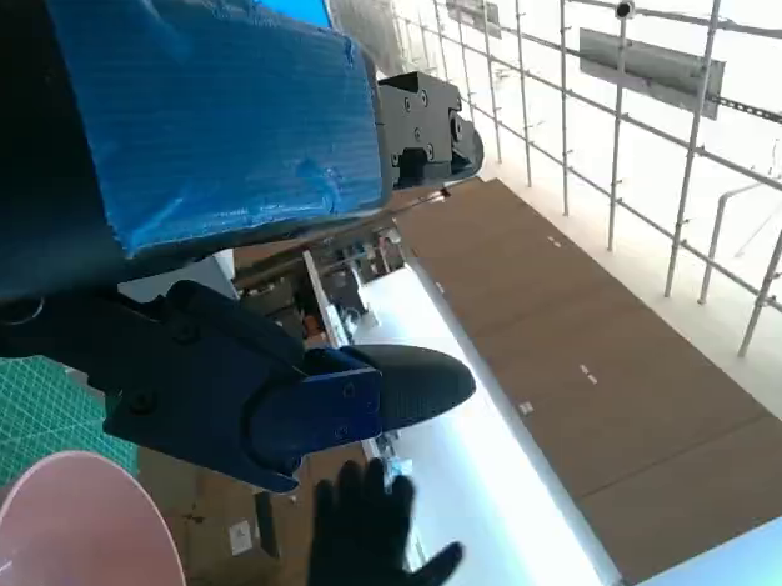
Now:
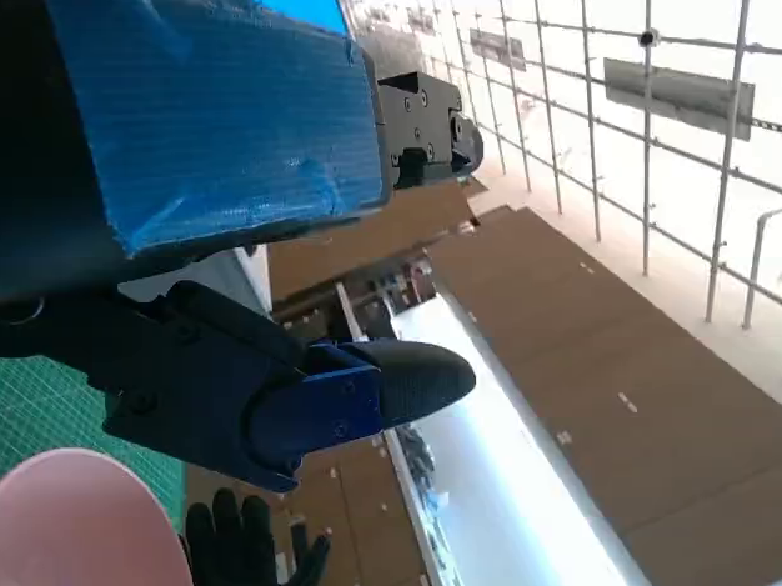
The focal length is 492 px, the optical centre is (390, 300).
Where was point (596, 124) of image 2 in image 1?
[569, 96]
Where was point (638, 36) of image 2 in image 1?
[615, 7]
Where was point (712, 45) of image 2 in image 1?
[686, 20]
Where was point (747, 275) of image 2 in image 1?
[706, 252]
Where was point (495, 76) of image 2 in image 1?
[470, 43]
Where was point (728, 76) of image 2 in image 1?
[700, 53]
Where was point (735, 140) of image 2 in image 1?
[702, 118]
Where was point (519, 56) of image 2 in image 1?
[494, 22]
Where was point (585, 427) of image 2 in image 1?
[547, 398]
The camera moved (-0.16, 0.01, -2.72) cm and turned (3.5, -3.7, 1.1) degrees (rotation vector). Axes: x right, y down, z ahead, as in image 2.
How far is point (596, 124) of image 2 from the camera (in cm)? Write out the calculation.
In image 1: (569, 96)
Lens distortion: small
Without the rotation = (569, 96) rotated by (-3.5, 3.7, -1.1) degrees = (597, 122)
Shift in y = 122 − 124 = -2 px, too small to triangulate
Depth ≈ 364.6 cm
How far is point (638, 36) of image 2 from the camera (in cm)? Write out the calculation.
In image 1: (615, 7)
Lens distortion: small
Without the rotation = (615, 7) rotated by (-3.5, 3.7, -1.1) degrees = (641, 33)
Shift in x = 641 − 638 = 3 px, too small to triangulate
Depth ≈ 297.5 cm
